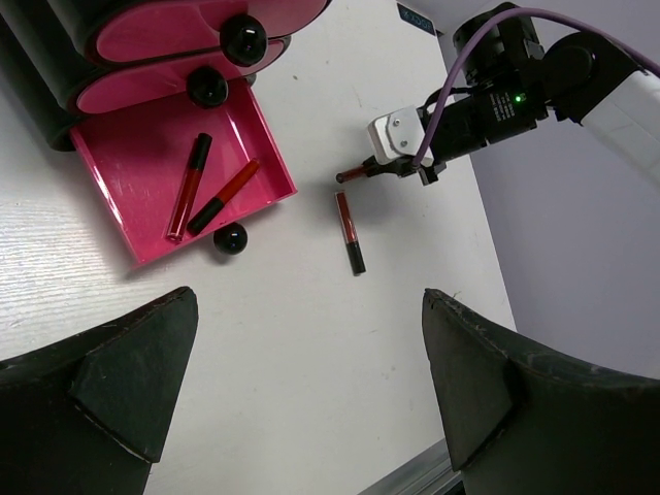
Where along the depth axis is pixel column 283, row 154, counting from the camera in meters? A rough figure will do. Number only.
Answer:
0.46
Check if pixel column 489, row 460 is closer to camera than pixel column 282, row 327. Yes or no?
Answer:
Yes
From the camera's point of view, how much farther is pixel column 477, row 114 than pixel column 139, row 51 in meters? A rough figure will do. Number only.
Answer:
0.18
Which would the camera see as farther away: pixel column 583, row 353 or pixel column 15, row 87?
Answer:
pixel column 583, row 353
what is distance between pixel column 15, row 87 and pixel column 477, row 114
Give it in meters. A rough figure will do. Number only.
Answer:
0.39
